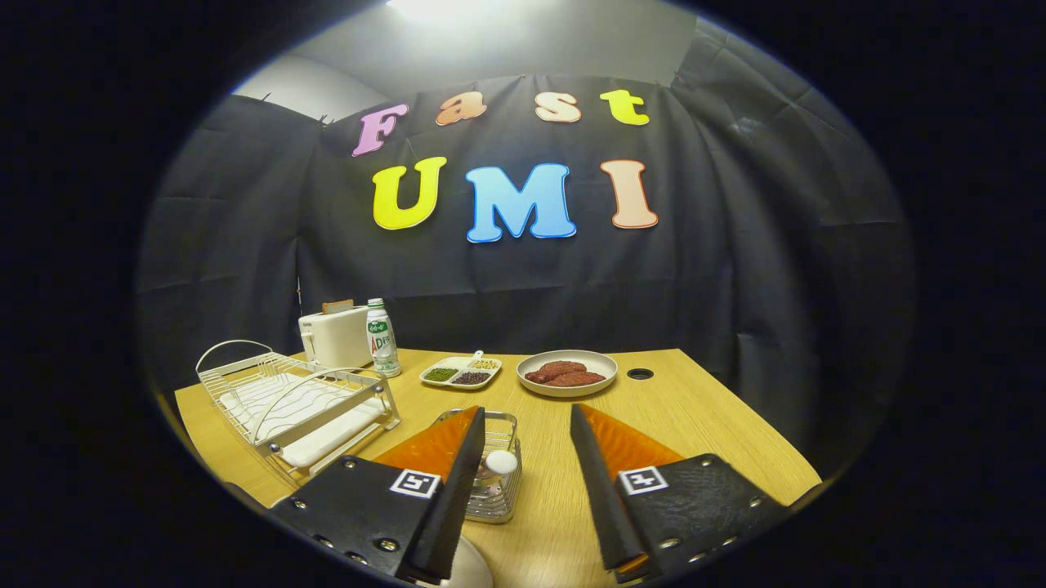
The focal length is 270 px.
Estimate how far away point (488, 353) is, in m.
0.84
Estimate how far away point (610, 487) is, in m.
0.06
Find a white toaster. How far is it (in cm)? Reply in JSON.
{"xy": [332, 331], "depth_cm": 46.5}
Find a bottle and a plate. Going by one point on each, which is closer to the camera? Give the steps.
Bottle: pixel (379, 327), depth ≈ 50.5 cm
Plate: pixel (597, 362), depth ≈ 55.9 cm
Comparison: 50.5 < 55.9
Answer: bottle
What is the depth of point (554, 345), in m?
0.84
